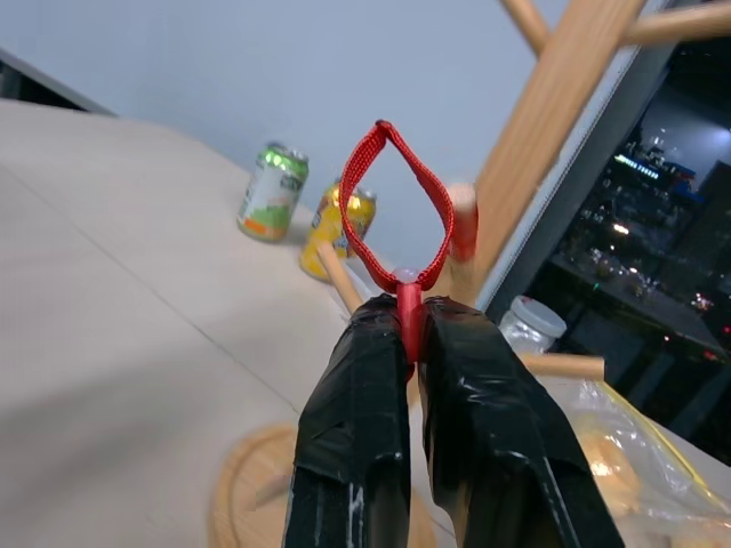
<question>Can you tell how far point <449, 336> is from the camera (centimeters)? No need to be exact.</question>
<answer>7</answer>
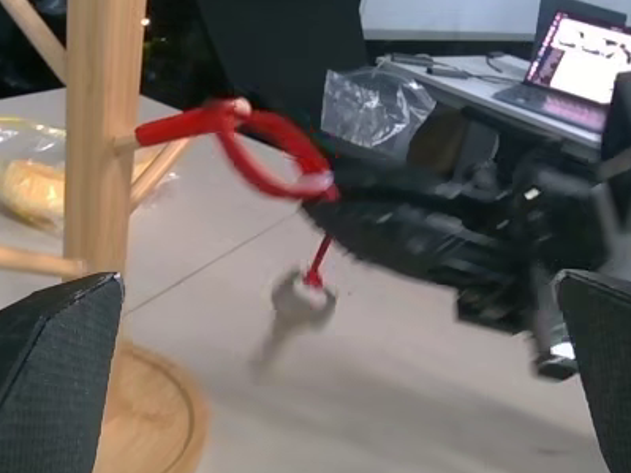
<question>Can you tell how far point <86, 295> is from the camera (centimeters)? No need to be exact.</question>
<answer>9</answer>
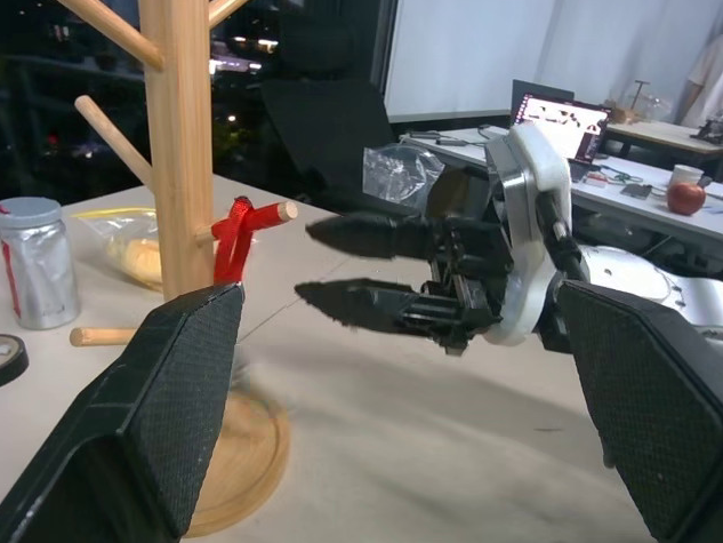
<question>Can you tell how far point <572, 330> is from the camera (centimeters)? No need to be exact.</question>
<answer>10</answer>
